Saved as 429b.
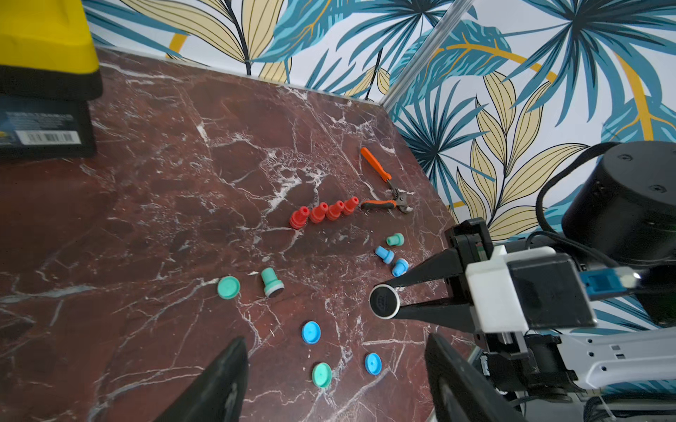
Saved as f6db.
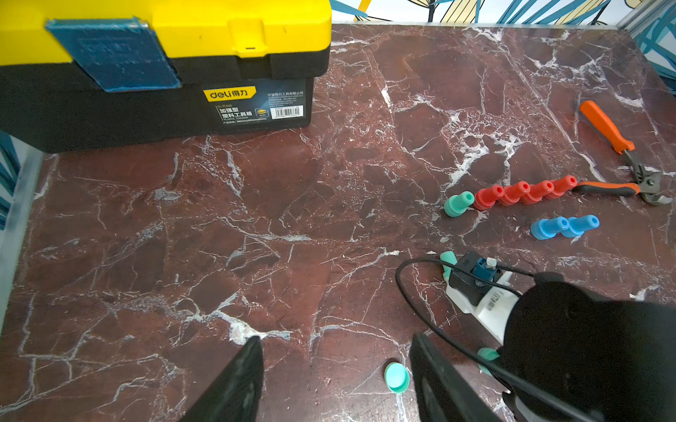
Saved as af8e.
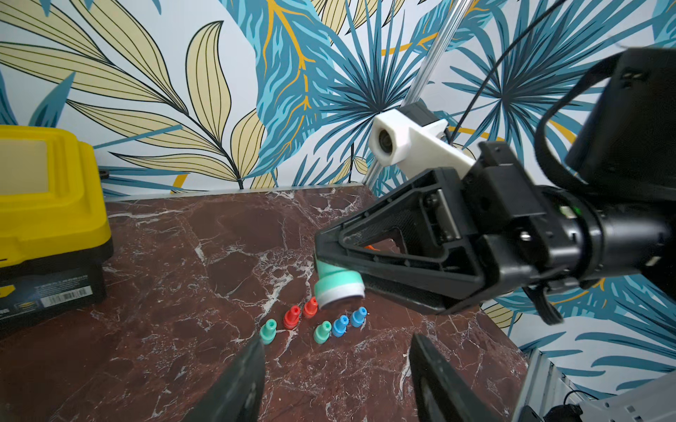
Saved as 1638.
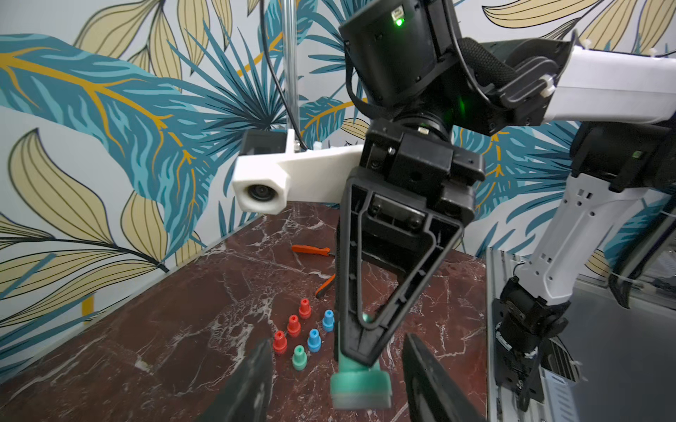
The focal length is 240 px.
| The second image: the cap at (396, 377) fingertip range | 22cm. |
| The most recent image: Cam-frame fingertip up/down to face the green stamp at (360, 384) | Down. |
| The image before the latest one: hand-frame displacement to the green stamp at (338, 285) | 0cm to the right, 0cm up and 3cm forward. |
